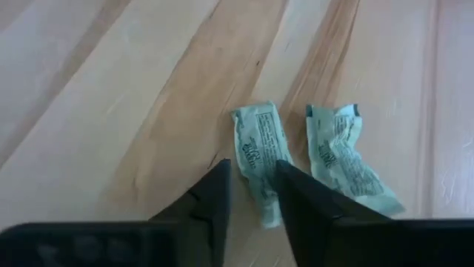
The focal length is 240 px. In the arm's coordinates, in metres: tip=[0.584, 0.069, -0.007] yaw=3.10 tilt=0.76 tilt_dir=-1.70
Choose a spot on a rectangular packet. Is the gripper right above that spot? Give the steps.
Rectangular packet: at (259, 136)
Spot straight below the gripper: (258, 173)
Gap right in the picture ≈ -0.001 m
Gap up in the picture ≈ 0.012 m
Picture right, in the arm's axes = (cos(yaw), sin(yaw)) = (cos(3.10), sin(3.10)) = (-0.999, 0.042)
Picture up, in the arm's axes = (-sin(yaw), cos(yaw)) = (-0.042, -0.999)
Move = gap right × picture right + gap up × picture up = -0.001 × (-0.999, 0.042) + 0.012 × (-0.042, -0.999) = (0.000, -0.012) m
Goal = tip + move = (0.584, 0.069) + (0.000, -0.012) = (0.584, 0.057) m
Length of the move = √(0.000² + (-0.012)²) = 0.012 m
Lined up (within 0.02 m)? 0.012 < 0.02, so yes
